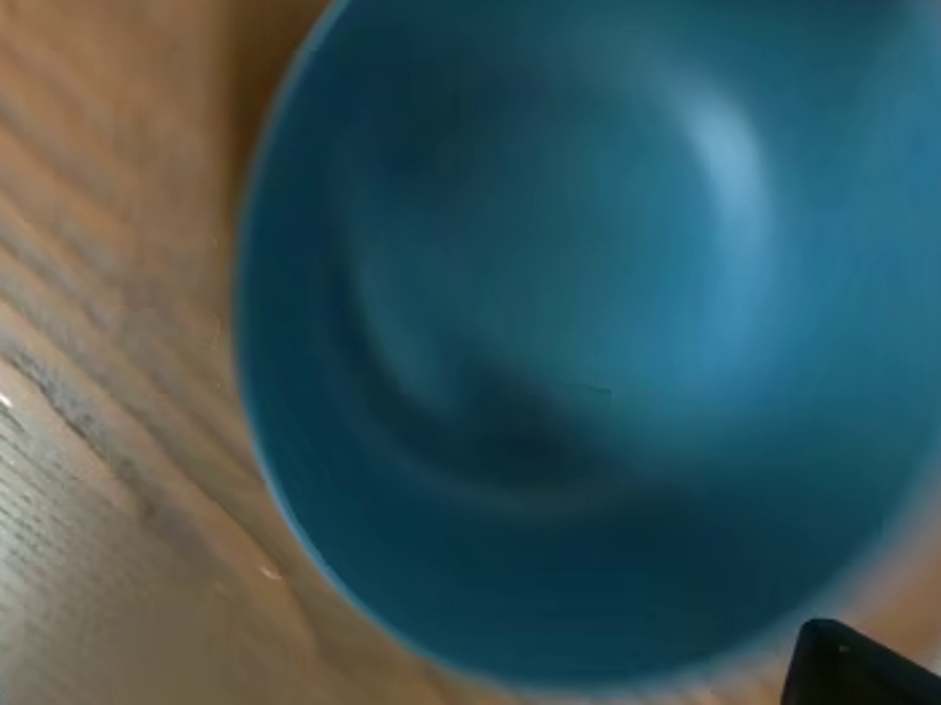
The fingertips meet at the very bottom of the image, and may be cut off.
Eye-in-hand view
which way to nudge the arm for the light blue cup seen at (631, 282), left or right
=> Right
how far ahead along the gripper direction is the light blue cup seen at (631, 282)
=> 152 millimetres
